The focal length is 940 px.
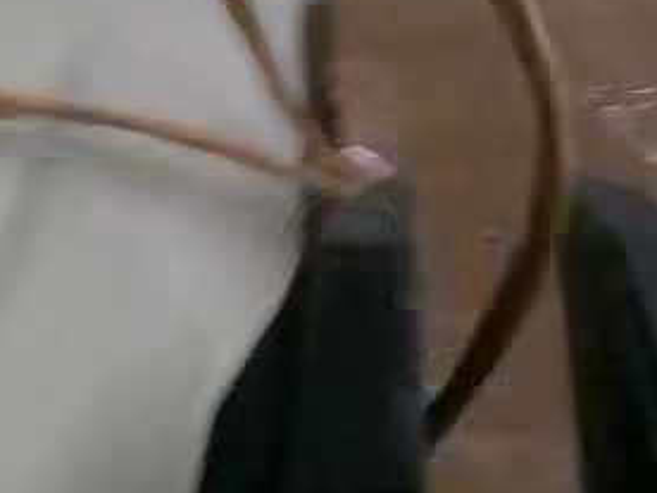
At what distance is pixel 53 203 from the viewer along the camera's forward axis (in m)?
0.15

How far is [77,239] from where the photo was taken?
0.15 metres

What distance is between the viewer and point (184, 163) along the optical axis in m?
0.17

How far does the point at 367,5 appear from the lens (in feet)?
0.64

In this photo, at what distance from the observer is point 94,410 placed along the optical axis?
0.466 ft

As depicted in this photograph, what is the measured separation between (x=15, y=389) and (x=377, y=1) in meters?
0.11

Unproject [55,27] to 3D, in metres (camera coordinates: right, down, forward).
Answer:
(-0.049, -0.039, 0.166)

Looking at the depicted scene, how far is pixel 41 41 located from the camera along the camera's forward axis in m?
0.16

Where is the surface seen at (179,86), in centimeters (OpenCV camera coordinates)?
(-2.8, -3.0, 17.7)

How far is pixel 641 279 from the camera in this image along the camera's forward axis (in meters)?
0.07

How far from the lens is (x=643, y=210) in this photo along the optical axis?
8.4 centimetres

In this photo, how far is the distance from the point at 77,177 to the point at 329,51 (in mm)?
68

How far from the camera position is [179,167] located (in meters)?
0.17

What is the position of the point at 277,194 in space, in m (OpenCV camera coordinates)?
(-0.010, -0.010, 0.180)
